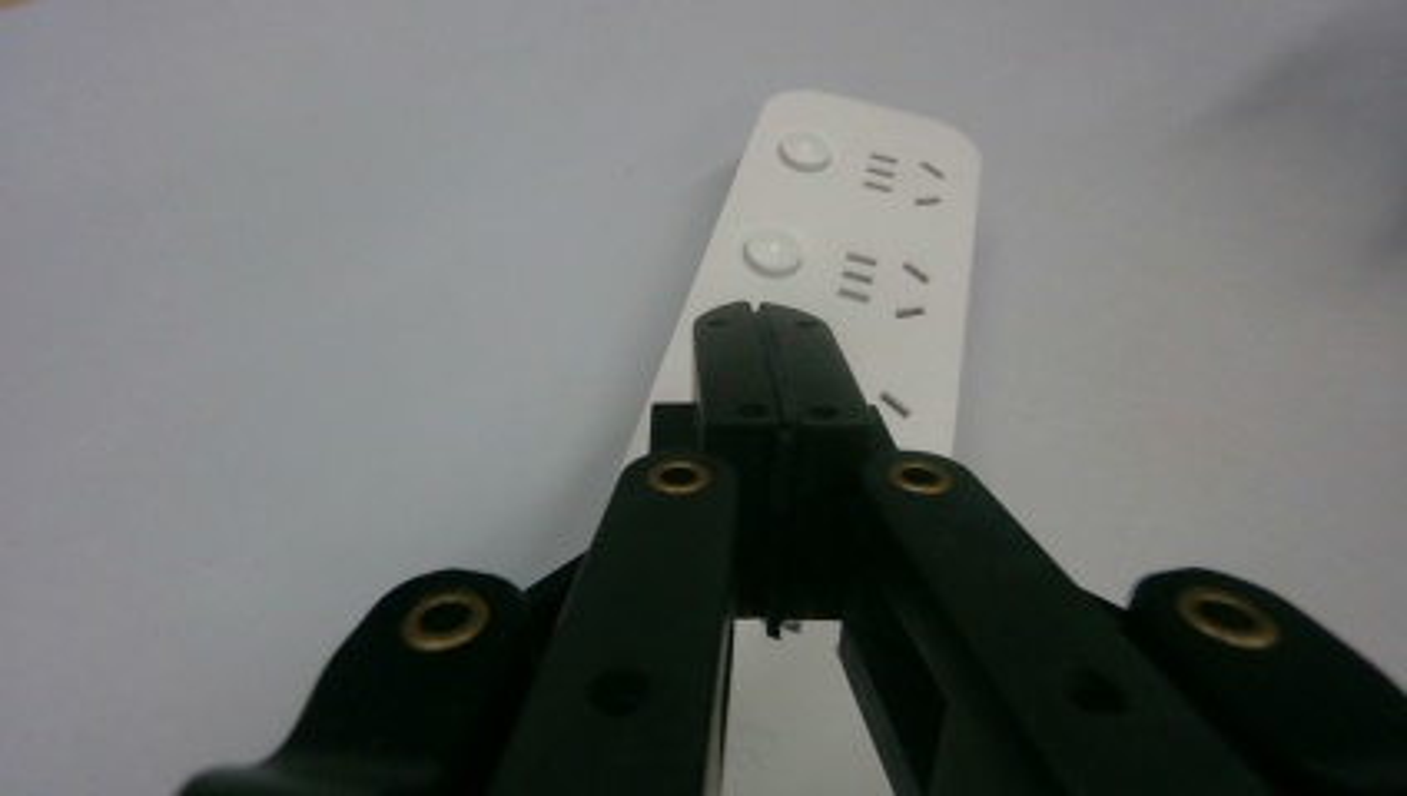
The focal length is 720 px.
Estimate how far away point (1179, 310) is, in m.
0.23
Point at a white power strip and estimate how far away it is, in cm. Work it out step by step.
Pixel: (847, 220)
Edge pixels: (700, 274), (967, 301)
Span in the image = √((967 − 700)² + (301 − 274)²) = 268 px
Real span ≈ 6.9 cm
Distance = focal length × real span / span in the image = 720 × 6.9 / 268 = 18.5 cm
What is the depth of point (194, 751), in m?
0.14
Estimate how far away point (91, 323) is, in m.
0.20
